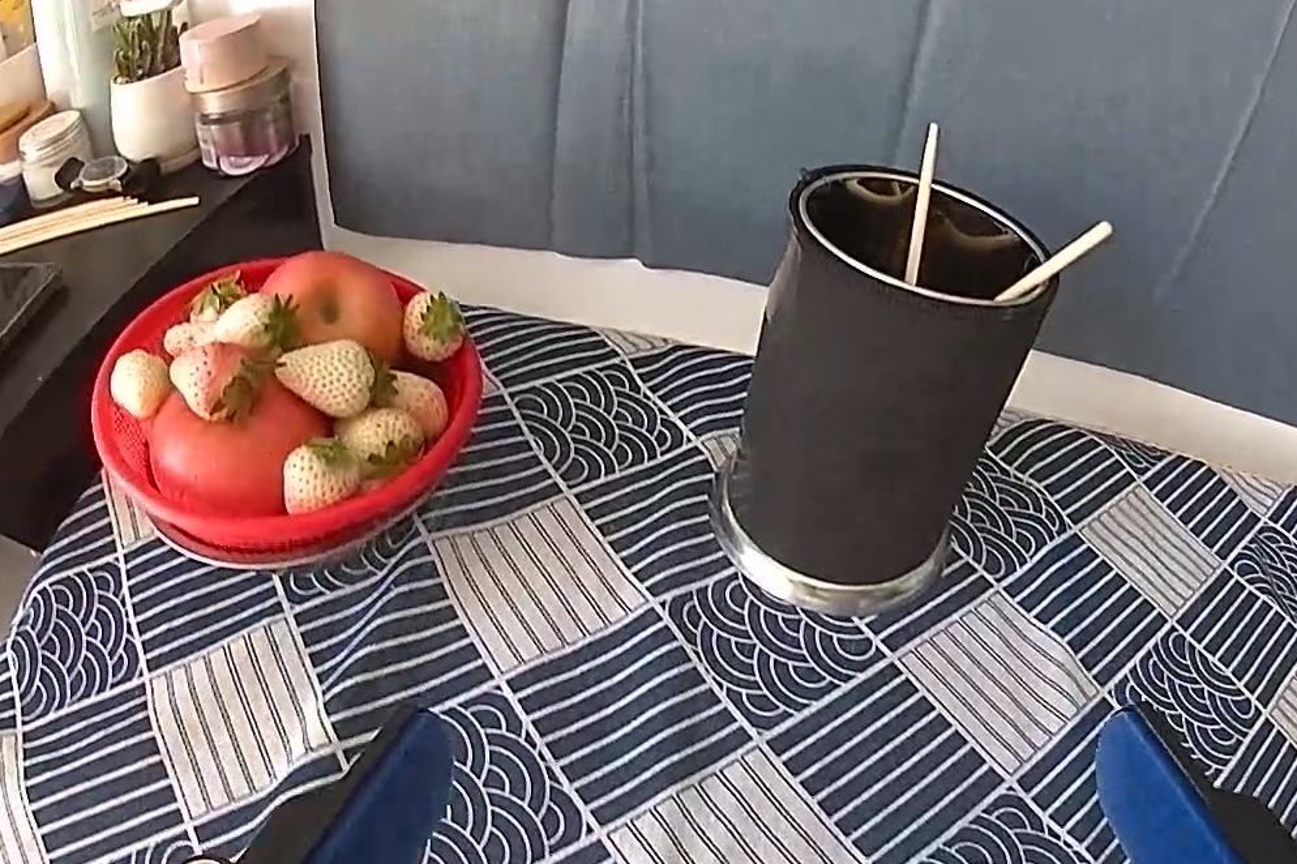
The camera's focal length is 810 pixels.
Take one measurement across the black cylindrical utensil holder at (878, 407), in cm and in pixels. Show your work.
True span ≈ 19.6 cm
Edges: (761, 591), (964, 189)
Apparent span = √((964 − 761)² + (591 − 189)²) = 450 px
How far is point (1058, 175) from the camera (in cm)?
42.7
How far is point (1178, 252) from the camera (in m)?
0.446
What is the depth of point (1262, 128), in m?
0.376
